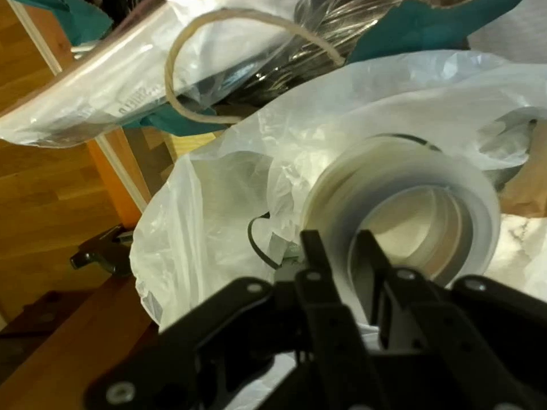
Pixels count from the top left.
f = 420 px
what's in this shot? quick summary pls A black gripper is reaching toward a pale roll of tape on white plastic bags, with clear packaging, a tan loop and a wooden floor around it.
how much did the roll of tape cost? Can't tell the price from the photo.
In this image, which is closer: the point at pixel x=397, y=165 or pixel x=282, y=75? The point at pixel x=397, y=165.
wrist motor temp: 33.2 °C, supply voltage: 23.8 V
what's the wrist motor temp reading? The wrist motor is at 33.2 °C.
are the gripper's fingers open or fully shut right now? They're open, with a gap between them.
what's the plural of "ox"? oxen
